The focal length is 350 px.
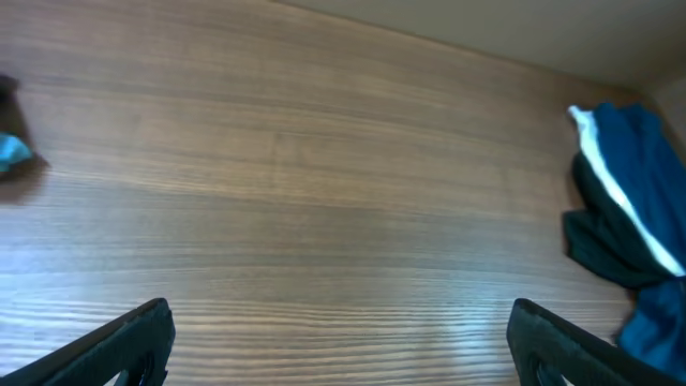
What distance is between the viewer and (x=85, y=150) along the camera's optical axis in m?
0.375

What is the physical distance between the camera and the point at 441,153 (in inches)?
21.38

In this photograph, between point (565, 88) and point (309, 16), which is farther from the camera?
point (565, 88)

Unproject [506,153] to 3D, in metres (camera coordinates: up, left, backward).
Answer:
(0.068, -0.278, -0.593)

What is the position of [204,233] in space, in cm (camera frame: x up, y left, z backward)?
(-4.3, 15.1, -37.5)

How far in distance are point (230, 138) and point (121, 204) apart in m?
0.143

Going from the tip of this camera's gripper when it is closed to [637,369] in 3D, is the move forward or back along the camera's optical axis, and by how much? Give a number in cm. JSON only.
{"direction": "back", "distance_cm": 3.5}

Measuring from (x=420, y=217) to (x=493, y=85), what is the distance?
14.36 inches

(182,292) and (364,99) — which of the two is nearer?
(182,292)

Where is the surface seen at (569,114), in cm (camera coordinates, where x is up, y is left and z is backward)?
(16.5, -46.7, -71.4)

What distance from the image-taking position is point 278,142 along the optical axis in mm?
458

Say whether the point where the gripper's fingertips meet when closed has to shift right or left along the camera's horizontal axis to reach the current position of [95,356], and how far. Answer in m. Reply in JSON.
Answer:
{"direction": "left", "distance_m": 0.047}

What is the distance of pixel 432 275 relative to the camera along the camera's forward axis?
439mm

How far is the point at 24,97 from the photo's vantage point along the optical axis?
0.381 m

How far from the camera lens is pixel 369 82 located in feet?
1.855

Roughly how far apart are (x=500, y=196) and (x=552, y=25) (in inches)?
15.07

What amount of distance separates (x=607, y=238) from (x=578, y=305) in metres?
0.133

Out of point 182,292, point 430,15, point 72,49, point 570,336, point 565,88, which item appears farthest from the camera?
point 565,88

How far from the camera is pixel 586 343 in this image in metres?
0.068

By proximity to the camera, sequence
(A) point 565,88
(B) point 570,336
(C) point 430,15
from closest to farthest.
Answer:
(B) point 570,336 < (C) point 430,15 < (A) point 565,88

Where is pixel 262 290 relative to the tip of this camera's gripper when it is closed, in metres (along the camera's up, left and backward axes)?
(-0.068, 0.085, -0.271)

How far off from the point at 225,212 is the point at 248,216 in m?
0.025

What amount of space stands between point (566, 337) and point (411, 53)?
63.8 cm

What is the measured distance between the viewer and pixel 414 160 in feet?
1.699

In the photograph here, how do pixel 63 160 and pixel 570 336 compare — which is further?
pixel 63 160

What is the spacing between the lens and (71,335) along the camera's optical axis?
0.982ft

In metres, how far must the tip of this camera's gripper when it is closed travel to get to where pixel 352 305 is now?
0.308
